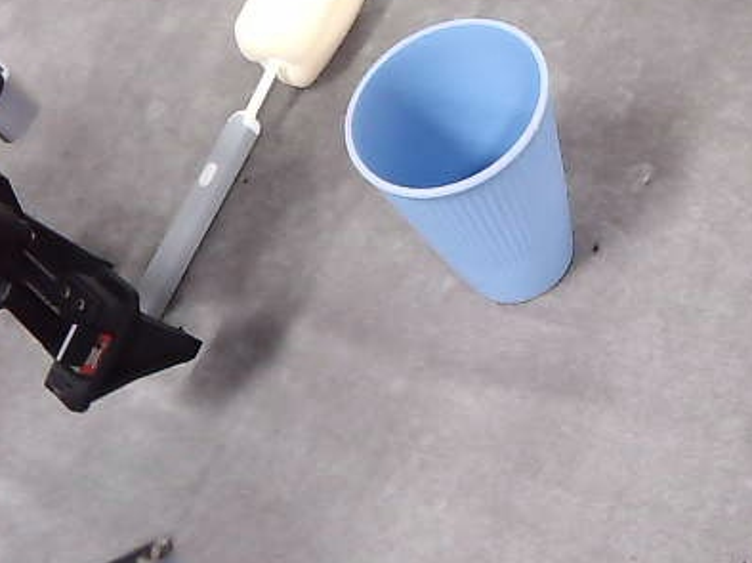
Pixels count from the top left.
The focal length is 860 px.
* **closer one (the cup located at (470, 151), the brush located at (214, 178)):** cup
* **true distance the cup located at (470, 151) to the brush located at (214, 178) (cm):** 16.9
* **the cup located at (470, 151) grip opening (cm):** 7.6
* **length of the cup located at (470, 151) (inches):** 4.5
